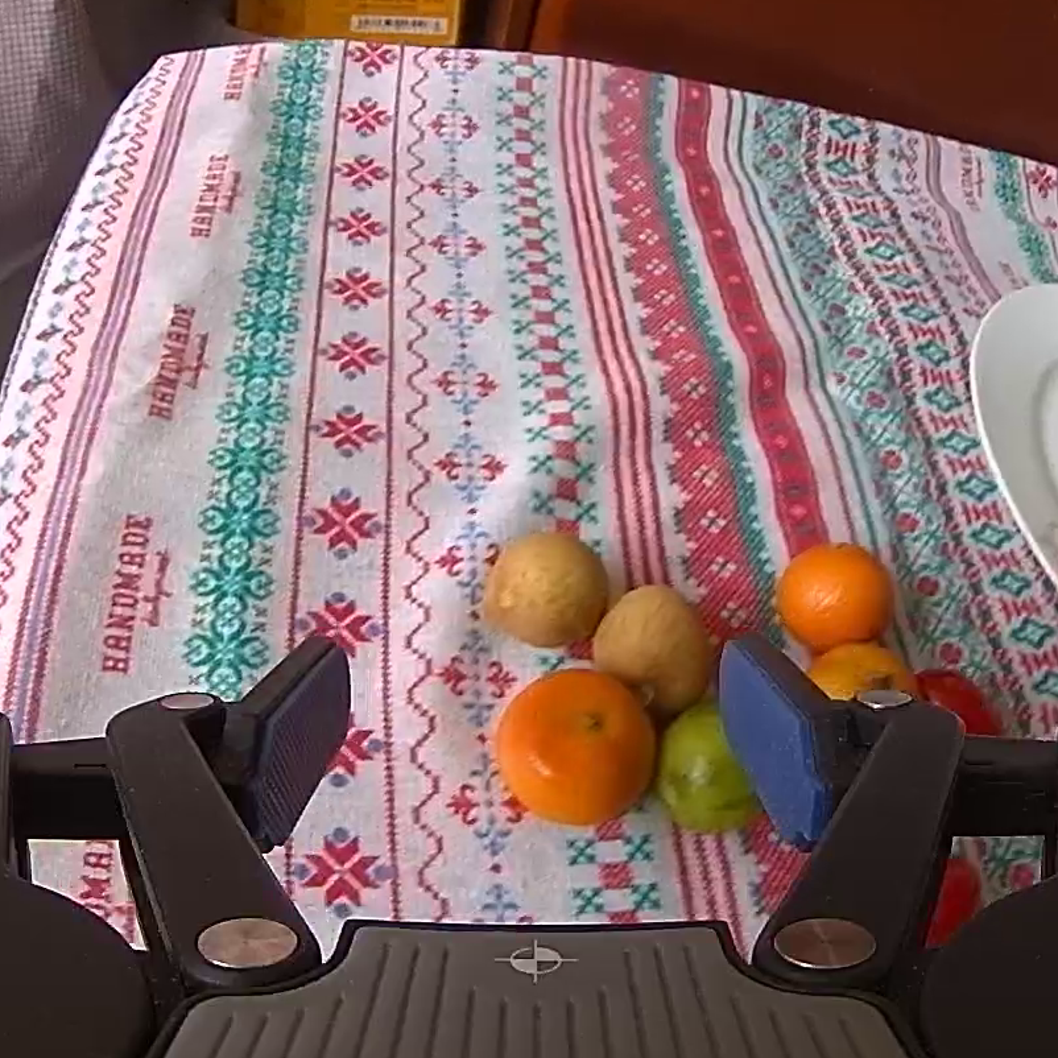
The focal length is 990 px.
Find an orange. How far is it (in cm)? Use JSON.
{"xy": [577, 738], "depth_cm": 18.8}
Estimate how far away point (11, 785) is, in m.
0.077
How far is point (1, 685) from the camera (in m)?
0.183
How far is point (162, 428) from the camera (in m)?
0.238
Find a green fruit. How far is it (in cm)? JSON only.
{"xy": [702, 785], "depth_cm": 18.9}
